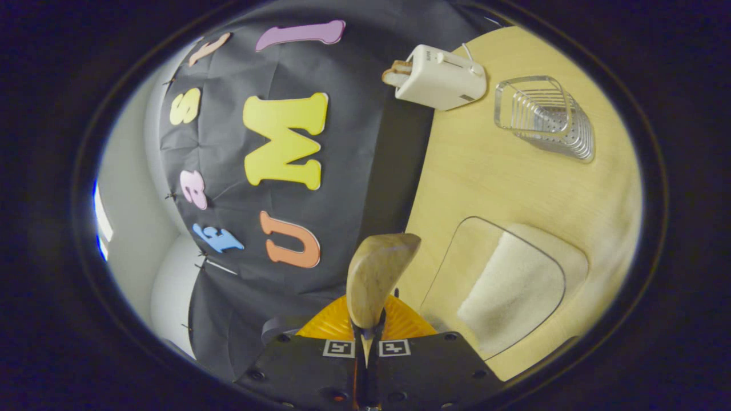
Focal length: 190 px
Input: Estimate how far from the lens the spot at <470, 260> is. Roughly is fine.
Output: The depth is 353 mm.
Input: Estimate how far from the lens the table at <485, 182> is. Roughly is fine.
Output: Roughly 323 mm from the viewpoint.
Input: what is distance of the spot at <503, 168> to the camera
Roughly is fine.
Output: It's about 268 mm away.
